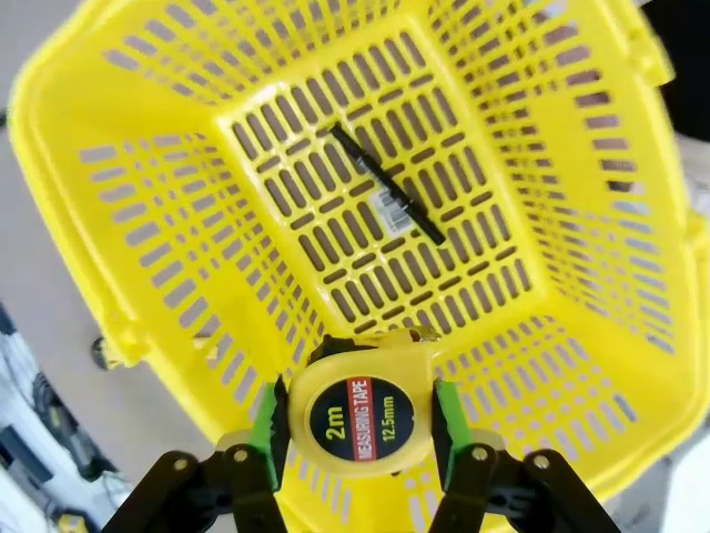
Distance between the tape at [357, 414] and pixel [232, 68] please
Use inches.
8.7
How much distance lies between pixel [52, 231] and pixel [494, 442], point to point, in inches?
7.3
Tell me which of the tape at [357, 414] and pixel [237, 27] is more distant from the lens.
pixel [237, 27]
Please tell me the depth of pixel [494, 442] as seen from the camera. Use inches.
4.2
